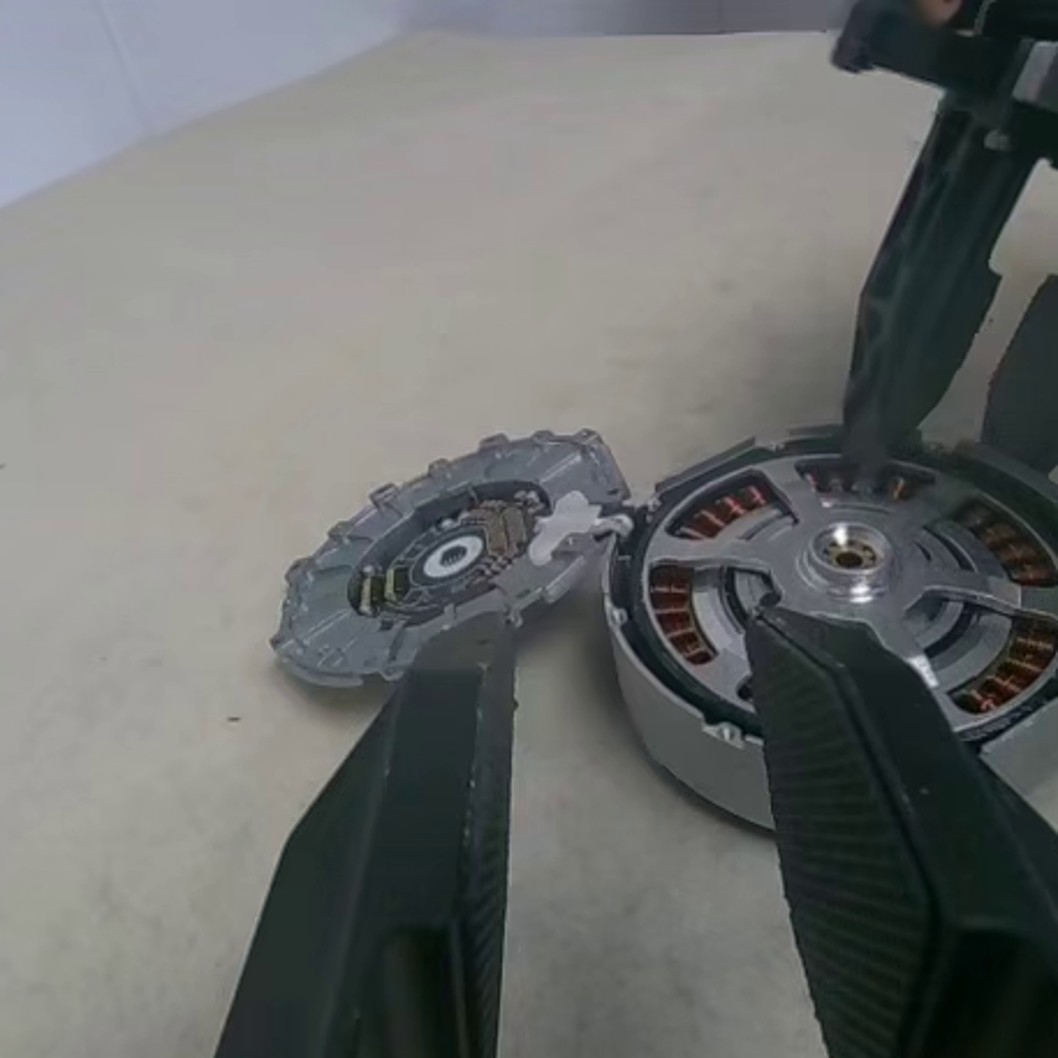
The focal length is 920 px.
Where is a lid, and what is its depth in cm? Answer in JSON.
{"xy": [447, 568], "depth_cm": 21.9}
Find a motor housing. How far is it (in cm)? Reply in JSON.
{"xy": [862, 607], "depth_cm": 17.3}
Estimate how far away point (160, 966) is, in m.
0.17
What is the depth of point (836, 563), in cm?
18.0
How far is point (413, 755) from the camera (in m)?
0.07
